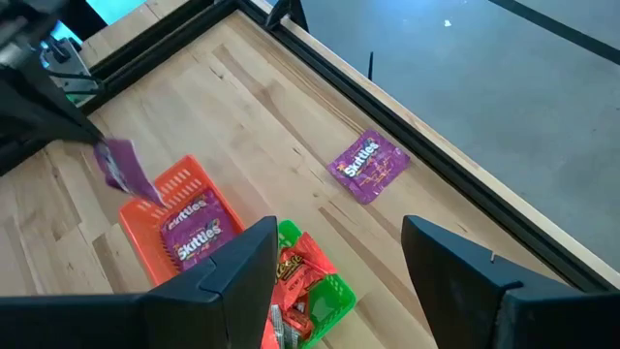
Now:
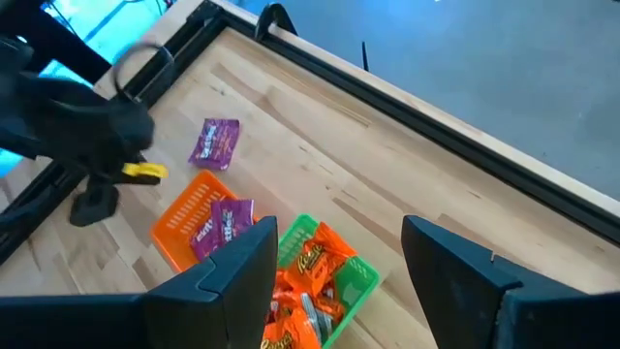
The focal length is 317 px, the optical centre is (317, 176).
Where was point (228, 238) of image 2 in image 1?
[203, 232]
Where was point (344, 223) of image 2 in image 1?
[326, 235]
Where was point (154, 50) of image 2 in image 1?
[156, 18]
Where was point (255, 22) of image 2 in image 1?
[268, 10]
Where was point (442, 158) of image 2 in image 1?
[436, 185]
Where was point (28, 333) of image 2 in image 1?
on the gripper
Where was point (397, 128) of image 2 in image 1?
[396, 147]
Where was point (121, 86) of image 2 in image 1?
[114, 49]
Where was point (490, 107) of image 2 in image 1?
[480, 139]
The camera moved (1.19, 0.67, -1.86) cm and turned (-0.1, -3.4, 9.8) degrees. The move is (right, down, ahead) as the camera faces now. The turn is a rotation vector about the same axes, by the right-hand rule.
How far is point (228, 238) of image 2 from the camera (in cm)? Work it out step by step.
Same point in image 1: (203, 232)
Lens distortion: small
With the camera's turn undone = (203, 232) rotated by (0.1, 3.4, -9.8) degrees = (235, 247)
Disparity in y = 247 − 238 = 9 px, too small to triangulate
Depth by eye ≈ 39.0 cm
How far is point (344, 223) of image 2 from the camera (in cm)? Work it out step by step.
Same point in image 1: (326, 235)
Lens distortion: small
With the camera's turn undone = (326, 235) rotated by (0.1, 3.4, -9.8) degrees = (355, 231)
Disparity in x = 355 − 344 = 11 px
Pixels from centre = 355 − 317 = 38 px
Depth = (focal length × move right − pixels from centre × move ahead) / disparity = (317 × 1.19 − 38 × (-1.86)) / 11 = (377.23 − (-70.68)) / 11 = 447.91 / 11 = 40.7 cm
